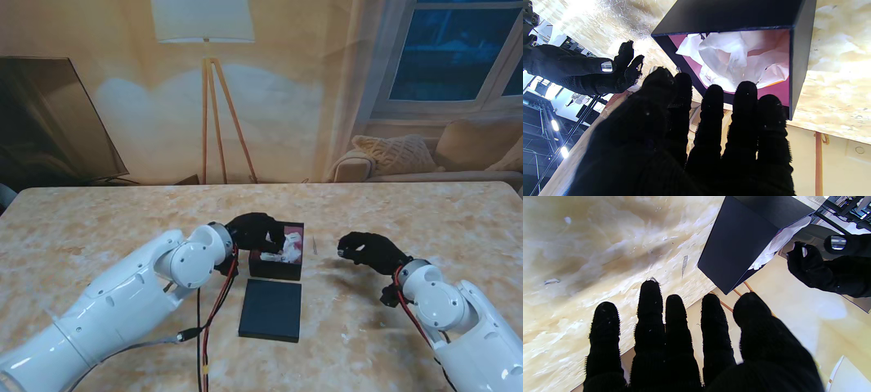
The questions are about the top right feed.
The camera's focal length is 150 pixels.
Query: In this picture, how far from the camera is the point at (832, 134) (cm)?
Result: Its depth is about 30cm.
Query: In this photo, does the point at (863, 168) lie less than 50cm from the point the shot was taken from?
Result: yes
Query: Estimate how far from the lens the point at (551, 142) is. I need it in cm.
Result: 392cm.
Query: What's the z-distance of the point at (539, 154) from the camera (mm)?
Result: 3615mm from the camera.
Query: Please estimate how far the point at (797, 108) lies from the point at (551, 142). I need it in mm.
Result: roughly 5570mm
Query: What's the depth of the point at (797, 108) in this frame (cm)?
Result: 28cm.
